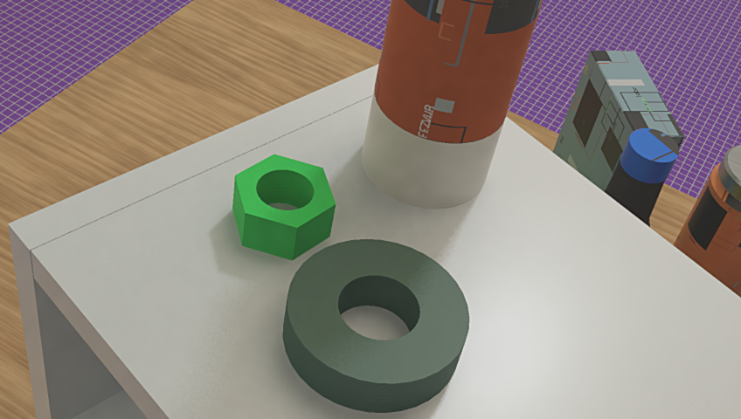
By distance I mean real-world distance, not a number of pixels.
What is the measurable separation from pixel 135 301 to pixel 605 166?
41.5cm

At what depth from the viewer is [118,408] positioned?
517 millimetres

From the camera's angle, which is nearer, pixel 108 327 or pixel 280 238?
pixel 108 327

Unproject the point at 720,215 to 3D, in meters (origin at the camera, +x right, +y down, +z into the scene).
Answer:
(0.254, 0.004, 0.743)

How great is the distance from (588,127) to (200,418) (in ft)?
1.49

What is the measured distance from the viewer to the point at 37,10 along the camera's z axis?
92.36 inches

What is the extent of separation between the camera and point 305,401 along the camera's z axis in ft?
1.25

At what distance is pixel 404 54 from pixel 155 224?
0.414 feet

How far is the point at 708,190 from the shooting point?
0.75m

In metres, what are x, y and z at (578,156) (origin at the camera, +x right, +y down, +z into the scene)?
(0.155, -0.039, 0.762)

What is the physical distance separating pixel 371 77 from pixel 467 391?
0.19 meters

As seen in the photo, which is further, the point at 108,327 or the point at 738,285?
the point at 738,285

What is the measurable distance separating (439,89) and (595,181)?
0.35 m

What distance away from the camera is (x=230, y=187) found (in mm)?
453

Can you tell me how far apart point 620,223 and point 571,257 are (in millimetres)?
37

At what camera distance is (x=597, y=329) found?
16.79 inches

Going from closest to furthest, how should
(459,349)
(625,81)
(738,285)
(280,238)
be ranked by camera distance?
(459,349) < (280,238) < (625,81) < (738,285)

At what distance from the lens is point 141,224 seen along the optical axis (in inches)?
16.92

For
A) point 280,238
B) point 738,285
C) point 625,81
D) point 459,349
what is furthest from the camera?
point 738,285

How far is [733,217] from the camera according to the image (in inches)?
28.95

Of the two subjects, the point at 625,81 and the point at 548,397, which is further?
the point at 625,81

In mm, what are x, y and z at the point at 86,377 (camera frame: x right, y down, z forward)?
(-138, 82, 495)

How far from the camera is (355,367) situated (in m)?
0.37
